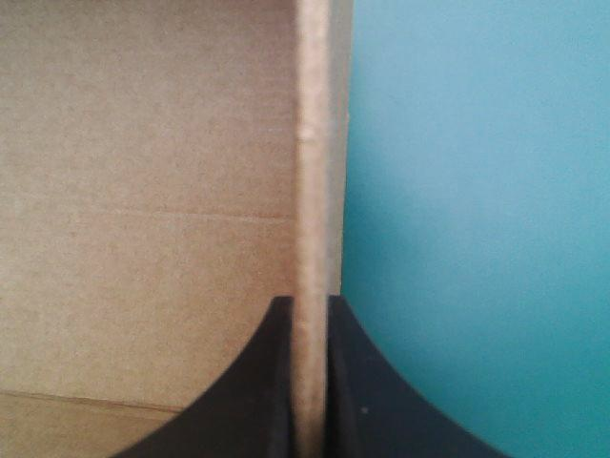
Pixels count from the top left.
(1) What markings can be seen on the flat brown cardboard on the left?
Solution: Thin, roughly horizontal lines run across it.
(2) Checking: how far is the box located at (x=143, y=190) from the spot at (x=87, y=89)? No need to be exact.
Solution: 4cm.
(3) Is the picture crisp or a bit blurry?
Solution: A bit blurry
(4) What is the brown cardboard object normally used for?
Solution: It is normally used for packing, storing or carrying things.
